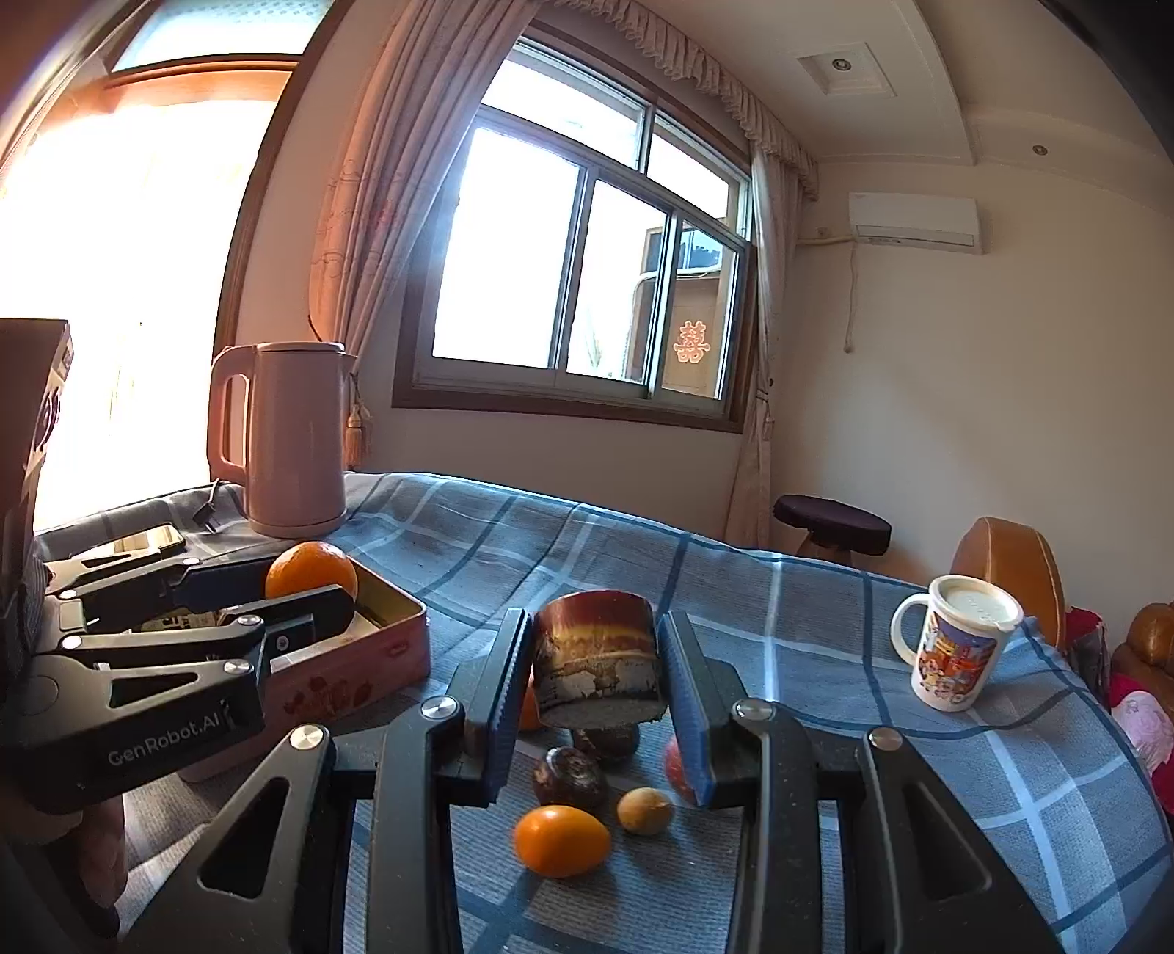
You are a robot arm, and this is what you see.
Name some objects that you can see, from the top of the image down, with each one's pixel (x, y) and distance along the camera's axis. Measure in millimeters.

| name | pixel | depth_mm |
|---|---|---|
| pink curtain | [777, 193] | 1851 |
| pink electric kettle | [291, 473] | 438 |
| dark round stool | [836, 530] | 1763 |
| dark brown chestnut | [615, 744] | 218 |
| red fruit | [673, 762] | 199 |
| dark brown chestnut | [564, 775] | 186 |
| brown nut | [646, 811] | 174 |

